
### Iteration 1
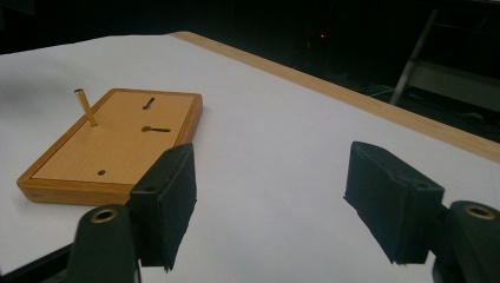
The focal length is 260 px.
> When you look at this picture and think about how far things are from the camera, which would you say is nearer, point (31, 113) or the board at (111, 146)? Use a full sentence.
Depth-wise, of point (31, 113) and the board at (111, 146), the nearer is the board at (111, 146).

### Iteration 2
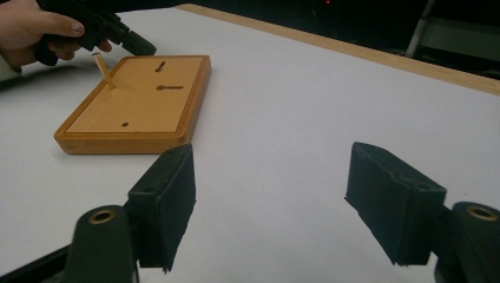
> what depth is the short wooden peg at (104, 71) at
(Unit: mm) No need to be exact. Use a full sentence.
From the lens, the short wooden peg at (104, 71) is about 272 mm away.
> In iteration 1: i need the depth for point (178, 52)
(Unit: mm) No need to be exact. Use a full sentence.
Along the camera's viewing axis, point (178, 52) is 512 mm out.

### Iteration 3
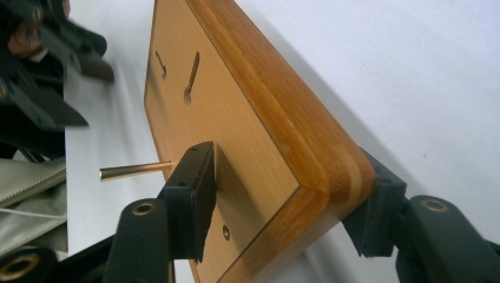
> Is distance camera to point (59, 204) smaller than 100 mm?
No.
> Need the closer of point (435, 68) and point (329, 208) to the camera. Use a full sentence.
Between point (329, 208) and point (435, 68), the nearer to the camera turns out to be point (329, 208).

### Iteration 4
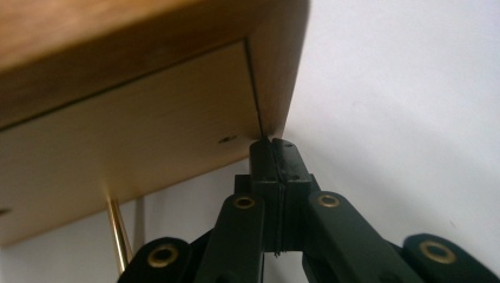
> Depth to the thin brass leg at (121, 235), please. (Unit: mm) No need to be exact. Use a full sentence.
The picture puts the thin brass leg at (121, 235) at a depth of 132 mm.
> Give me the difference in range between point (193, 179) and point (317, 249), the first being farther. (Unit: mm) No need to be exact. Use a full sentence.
The depth offset of point (193, 179) relative to point (317, 249) is 77 mm.
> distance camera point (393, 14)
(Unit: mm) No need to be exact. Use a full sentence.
Measured from the camera, point (393, 14) is 179 mm away.
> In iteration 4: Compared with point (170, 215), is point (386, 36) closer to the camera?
No.
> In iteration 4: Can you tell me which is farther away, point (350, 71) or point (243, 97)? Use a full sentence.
In terms of distance to the camera, between point (350, 71) and point (243, 97) the larger belongs to point (350, 71).
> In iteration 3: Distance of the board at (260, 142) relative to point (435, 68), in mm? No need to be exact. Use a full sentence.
Taking depth into account, point (435, 68) and the board at (260, 142) are 150 mm apart.
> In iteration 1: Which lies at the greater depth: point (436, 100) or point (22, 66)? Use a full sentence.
Of the pair point (436, 100) and point (22, 66), the one farther out is point (436, 100).
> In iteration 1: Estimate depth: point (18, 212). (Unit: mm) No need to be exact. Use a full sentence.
Looking through the camera, point (18, 212) is about 205 mm away.
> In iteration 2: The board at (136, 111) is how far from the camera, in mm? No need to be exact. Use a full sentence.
Along the camera's viewing axis, the board at (136, 111) is 254 mm out.
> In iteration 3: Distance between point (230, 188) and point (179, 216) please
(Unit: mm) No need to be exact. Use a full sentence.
The real-world distance between point (230, 188) and point (179, 216) is approximately 26 mm.
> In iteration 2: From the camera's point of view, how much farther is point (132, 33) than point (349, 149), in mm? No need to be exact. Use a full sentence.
Relative to the camera, point (132, 33) is deeper than point (349, 149) by 110 mm.
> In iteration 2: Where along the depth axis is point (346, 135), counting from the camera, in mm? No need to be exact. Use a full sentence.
The depth at point (346, 135) is 253 mm.
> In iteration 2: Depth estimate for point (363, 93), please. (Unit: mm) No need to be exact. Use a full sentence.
The distance between the lens and point (363, 93) is 308 mm.
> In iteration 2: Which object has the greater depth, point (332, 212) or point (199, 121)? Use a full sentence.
Comparing point (199, 121) and point (332, 212), the more distant object is point (199, 121).
